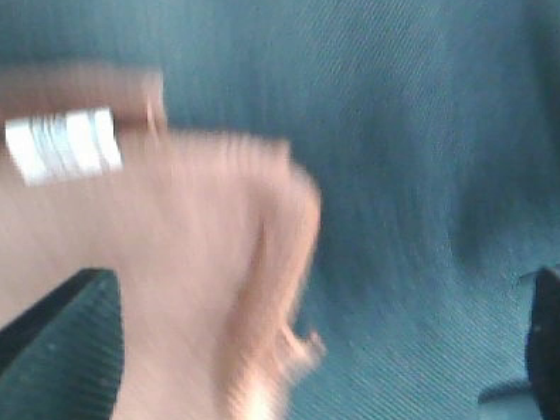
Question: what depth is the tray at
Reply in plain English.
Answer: I don't see the tray anywhere in the frame.

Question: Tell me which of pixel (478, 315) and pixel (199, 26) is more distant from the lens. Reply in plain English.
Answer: Checking pixel (478, 315) against pixel (199, 26), the farther from the camera turns out to be pixel (478, 315).

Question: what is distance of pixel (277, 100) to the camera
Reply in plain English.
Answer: The camera sees pixel (277, 100) at a depth of 249 millimetres.

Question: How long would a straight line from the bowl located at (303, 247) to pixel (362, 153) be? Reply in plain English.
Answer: The camera can't see the bowl from here.

